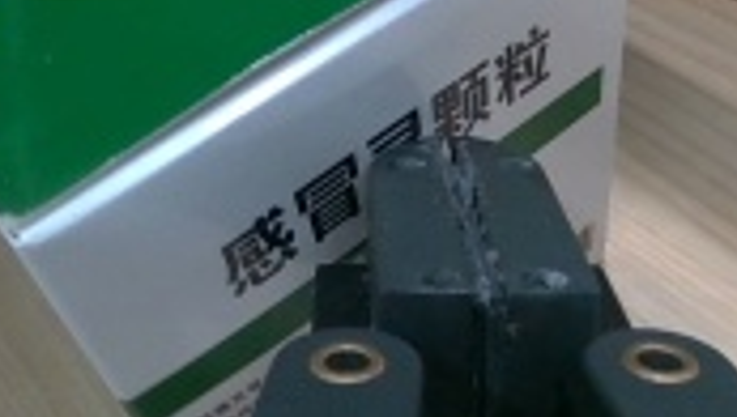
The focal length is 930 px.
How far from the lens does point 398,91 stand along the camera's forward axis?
8.7 centimetres

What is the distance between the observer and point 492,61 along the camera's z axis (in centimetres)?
9.3

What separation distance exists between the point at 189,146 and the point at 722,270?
0.098 meters

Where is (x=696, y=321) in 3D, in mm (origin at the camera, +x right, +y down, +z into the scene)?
(51, 18, 145)

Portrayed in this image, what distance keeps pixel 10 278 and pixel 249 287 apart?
0.321 feet

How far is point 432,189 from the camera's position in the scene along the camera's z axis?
0.089 m

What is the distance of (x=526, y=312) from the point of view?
0.246 feet

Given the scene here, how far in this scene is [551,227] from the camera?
0.083m

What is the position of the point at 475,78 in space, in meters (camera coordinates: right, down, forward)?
(0.011, -0.013, 0.093)

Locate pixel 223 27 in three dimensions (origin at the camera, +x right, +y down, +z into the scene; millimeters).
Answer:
(-15, -19, 96)

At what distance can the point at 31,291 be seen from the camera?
0.169m

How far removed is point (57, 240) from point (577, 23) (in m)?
0.057

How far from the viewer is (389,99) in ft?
0.287

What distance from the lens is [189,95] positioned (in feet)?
0.296

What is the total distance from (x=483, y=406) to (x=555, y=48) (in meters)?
0.041

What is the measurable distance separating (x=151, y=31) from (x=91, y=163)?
0.018 m

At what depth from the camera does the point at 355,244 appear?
9.7cm

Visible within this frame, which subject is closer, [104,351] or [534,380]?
[534,380]

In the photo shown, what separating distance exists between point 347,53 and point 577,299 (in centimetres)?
3.7

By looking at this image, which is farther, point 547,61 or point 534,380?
point 547,61
